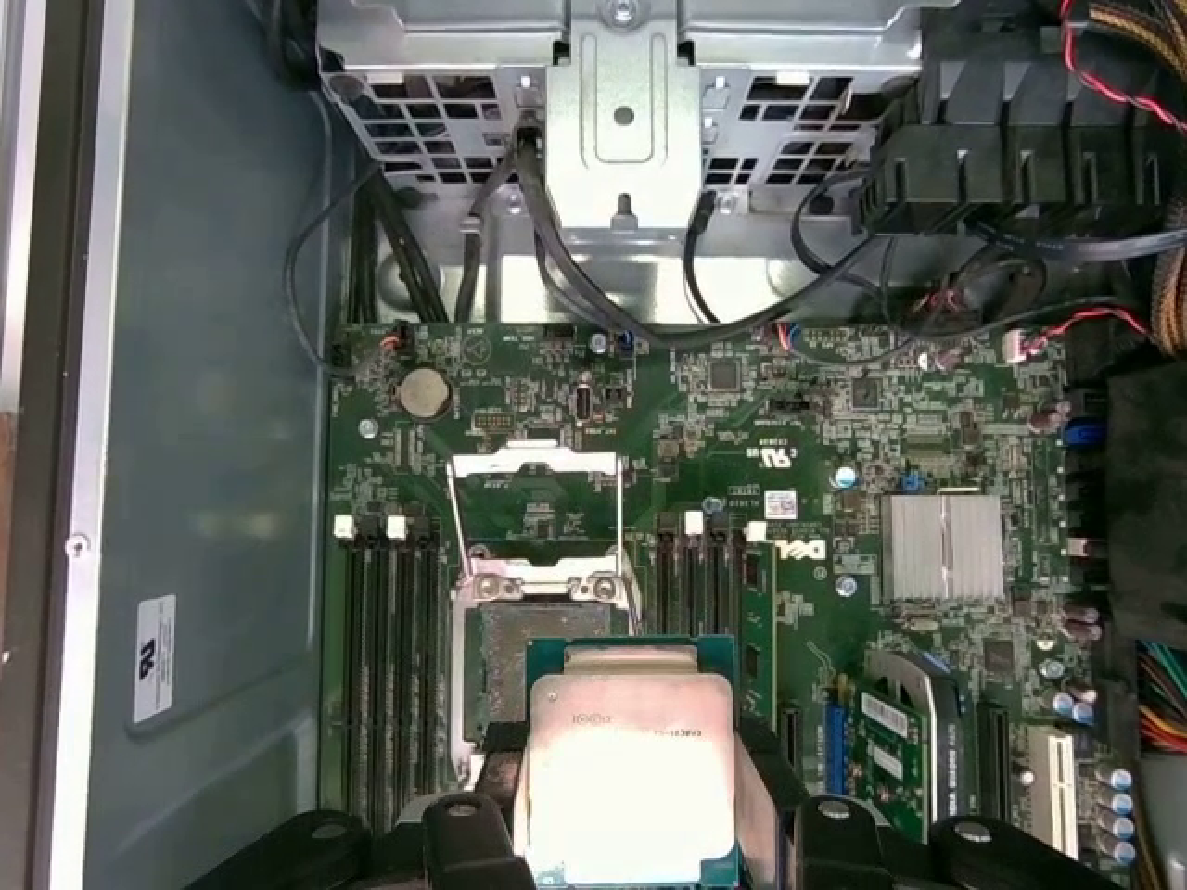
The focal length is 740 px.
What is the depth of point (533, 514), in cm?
29.9
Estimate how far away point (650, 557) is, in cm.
29.6
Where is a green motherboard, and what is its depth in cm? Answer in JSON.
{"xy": [772, 464], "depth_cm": 30.0}
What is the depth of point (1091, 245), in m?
0.218
